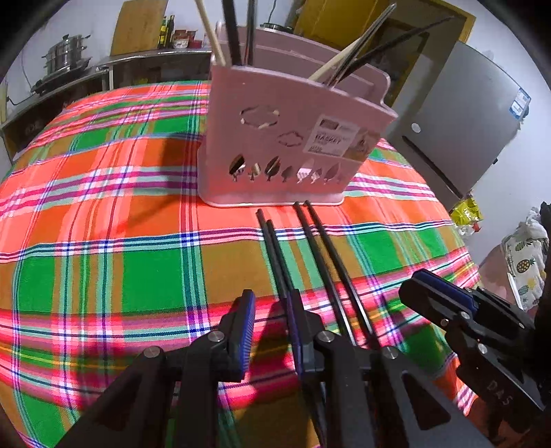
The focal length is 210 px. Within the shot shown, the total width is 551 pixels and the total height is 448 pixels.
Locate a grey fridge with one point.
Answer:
(461, 127)

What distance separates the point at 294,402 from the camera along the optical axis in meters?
0.099

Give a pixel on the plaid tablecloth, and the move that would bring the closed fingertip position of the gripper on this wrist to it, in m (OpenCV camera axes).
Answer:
(103, 214), offset (-0.134, -0.056, -0.004)

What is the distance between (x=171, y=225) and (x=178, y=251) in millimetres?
23

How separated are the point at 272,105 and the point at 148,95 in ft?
1.170

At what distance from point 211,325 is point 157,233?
76mm

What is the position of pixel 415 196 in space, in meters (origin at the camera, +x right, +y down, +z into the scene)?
(0.228, -0.072, 0.278)

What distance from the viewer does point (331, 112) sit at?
0.119 m

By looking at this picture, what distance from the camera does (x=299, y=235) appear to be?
0.172 meters

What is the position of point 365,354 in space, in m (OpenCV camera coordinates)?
(0.035, 0.043, 0.067)

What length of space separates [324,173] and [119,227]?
0.173 m

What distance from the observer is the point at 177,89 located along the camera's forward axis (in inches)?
12.88

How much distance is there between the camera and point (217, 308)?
122 mm

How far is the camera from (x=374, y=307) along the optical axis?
150 mm

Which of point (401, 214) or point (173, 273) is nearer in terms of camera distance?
point (173, 273)

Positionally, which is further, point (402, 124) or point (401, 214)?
point (402, 124)

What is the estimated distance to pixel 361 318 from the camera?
0.463ft

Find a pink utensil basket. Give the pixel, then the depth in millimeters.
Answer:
(285,145), 139 millimeters

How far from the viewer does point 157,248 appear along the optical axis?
0.130 meters

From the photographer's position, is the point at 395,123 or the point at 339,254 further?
the point at 395,123
